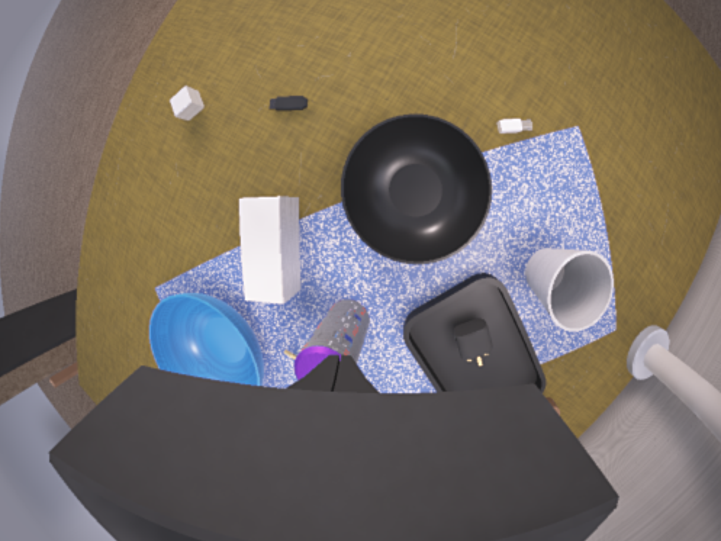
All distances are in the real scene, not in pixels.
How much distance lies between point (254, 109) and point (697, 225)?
69.8 cm

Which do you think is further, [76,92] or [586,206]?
[76,92]

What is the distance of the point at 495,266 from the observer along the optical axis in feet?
1.094

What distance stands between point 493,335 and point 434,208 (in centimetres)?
17.7

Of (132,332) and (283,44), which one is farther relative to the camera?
(132,332)

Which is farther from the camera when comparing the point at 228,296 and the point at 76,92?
the point at 76,92

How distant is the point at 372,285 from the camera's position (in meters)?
0.362

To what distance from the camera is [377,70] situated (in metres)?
0.301

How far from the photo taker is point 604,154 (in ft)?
0.905

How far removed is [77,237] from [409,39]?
245.8 centimetres

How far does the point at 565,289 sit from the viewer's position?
1.004 ft

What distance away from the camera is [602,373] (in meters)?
0.339

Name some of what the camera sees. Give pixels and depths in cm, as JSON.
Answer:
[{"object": "charger", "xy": [473, 340], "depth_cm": 31.7}, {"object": "bowl", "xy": [417, 189], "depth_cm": 32.4}, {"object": "cup", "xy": [572, 286], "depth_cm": 29.6}, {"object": "block", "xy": [270, 248], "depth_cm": 30.7}, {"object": "can", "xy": [335, 335], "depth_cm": 26.8}, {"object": "tray", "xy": [443, 347], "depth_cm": 36.3}]

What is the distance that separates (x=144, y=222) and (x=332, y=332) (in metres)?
0.374

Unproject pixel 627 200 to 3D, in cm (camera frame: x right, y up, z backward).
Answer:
(35.8, 9.3, -28.2)

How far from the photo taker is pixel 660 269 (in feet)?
0.949

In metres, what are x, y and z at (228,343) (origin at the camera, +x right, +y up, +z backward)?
(-0.198, -0.109, -0.412)

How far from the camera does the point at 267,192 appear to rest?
355 mm
